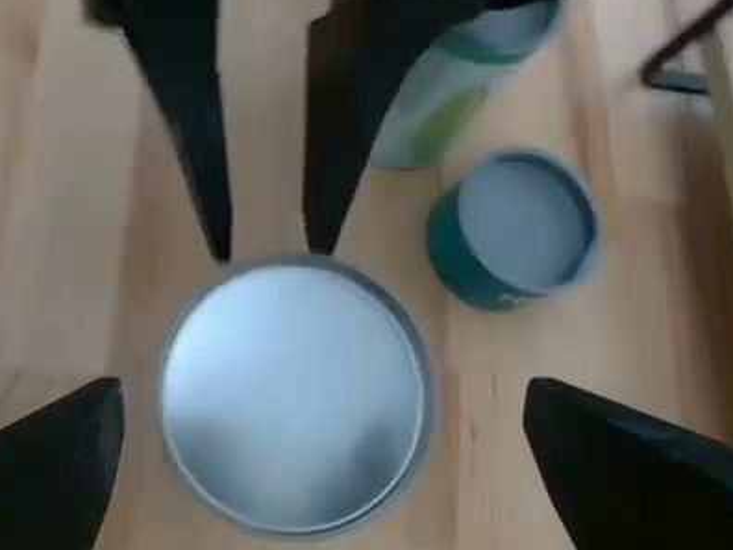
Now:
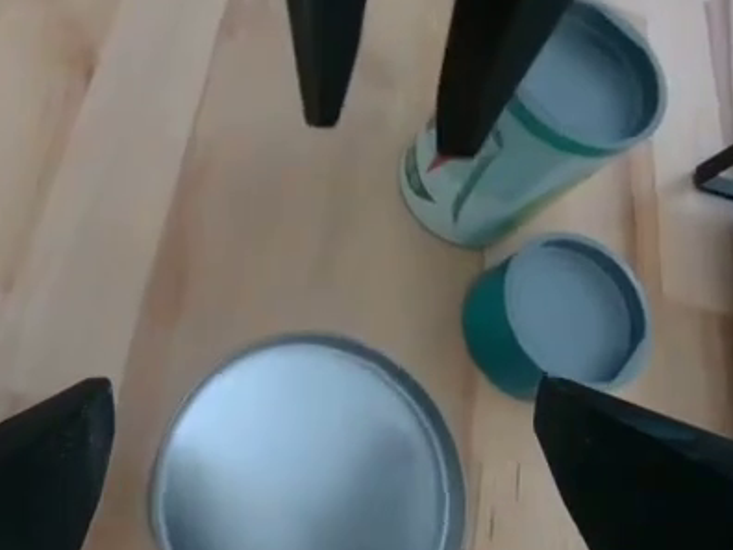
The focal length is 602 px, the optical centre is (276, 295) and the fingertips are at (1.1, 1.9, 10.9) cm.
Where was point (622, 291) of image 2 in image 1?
[573, 197]
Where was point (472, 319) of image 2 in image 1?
[435, 241]
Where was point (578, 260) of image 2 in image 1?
[528, 171]
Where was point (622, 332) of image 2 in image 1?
[576, 235]
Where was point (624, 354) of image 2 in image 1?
[579, 255]
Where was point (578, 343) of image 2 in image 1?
[535, 251]
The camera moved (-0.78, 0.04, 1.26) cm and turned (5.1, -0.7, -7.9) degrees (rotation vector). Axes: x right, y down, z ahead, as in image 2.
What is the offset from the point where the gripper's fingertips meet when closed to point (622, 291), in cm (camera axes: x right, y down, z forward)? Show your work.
Match in image 1: (573, 197)
Lens distortion: small
With the camera's turn undone = (573, 197) rotated by (-5.1, 0.7, 7.9) degrees = (587, 293)
Disparity in x = 587 - 622 = -35 px
Pixels from centre = 587 - 276 = 311 px
Depth = (focal length × move right - pixels from centre × move ahead) / disparity = (602 × (-0.78) - 311 × 1.26) / (-35) = (-469.56 - 391.86) / (-35) = -861.42 / (-35) = 24.6 cm
Right of the camera ≈ 14.3 cm
Down from the camera ≈ -0.2 cm
From the fingertips = (right, down, depth) - fingertips = (14.3, -0.2, 24.6) - (1.1, 1.9, 10.9) = (13.2, -2.1, 13.7) cm
Between the fingers? no
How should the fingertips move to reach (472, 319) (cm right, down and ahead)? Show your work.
Match in image 1: (435, 241)
Lens distortion: small
With the camera's turn undone = (435, 241) rotated by (-5.1, 0.7, 7.9) degrees = (445, 317)
Disparity in x = 445 - 472 = -27 px
Pixels from centre = 445 - 276 = 169 px
Depth = (focal length × move right - pixels from centre × move ahead) / disparity = (602 × (-0.78) - 169 × 1.26) / (-27) = (-469.56 - 212.94) / (-27) = -682.5 / (-27) = 25.3 cm
Right of the camera = (x - centre x) × depth / focal length = (472 - 276) × 25.3 / 602 = 8.2 cm
Down from the camera = (y - centre y) × depth / focal length = (319 - 295) × 25.3 / 602 = 1.0 cm
From the fingertips = (right, down, depth) - fingertips = (8.2, 1.0, 25.3) - (1.1, 1.9, 10.9) = (7.1, -0.9, 14.4) cm
Between the fingers? no
